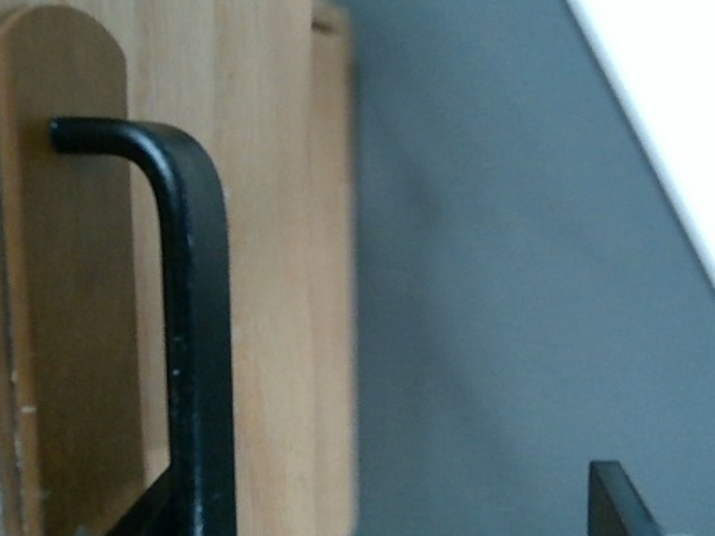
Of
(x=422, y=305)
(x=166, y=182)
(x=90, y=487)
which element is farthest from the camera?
(x=422, y=305)

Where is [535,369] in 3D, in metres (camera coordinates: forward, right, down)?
(0.385, 0.108, 0.062)

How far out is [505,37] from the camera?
358 millimetres

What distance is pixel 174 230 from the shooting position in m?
0.120

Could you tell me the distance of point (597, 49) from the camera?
0.336 metres

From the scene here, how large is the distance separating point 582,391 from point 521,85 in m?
0.183

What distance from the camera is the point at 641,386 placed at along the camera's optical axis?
0.359 m

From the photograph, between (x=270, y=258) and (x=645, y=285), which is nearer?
(x=270, y=258)

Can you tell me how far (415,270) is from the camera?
1.337 ft

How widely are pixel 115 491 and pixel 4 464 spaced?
1.04 inches

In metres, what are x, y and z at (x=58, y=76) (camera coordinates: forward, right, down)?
(0.140, -0.062, -0.040)

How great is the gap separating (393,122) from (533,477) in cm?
23.7

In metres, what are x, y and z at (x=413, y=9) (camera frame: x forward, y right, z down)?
(0.378, 0.034, -0.153)

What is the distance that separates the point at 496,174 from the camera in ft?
1.227

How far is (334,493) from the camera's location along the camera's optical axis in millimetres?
427

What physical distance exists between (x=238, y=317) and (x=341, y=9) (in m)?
0.257

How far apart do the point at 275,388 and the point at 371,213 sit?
0.694 feet

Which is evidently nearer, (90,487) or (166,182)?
(166,182)

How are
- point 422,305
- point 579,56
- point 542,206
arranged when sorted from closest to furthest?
point 579,56
point 542,206
point 422,305

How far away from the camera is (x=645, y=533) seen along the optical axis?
104 millimetres

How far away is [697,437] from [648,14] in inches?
9.26

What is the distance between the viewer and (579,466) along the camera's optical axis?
15.09 inches
